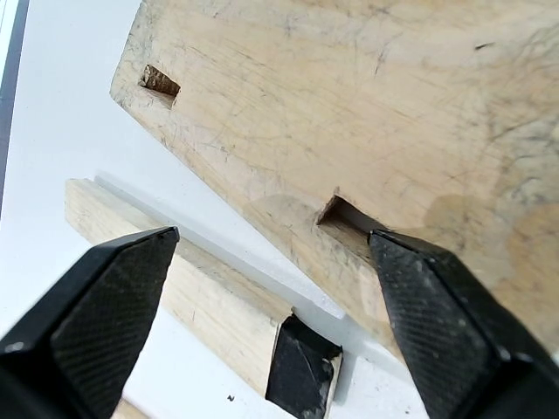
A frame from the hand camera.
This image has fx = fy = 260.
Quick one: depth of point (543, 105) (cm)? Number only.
6.8

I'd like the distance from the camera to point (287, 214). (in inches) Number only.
4.1

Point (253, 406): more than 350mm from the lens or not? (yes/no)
no

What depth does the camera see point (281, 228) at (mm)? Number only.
106

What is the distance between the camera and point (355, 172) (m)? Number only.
0.091

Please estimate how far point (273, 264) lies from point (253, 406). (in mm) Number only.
76

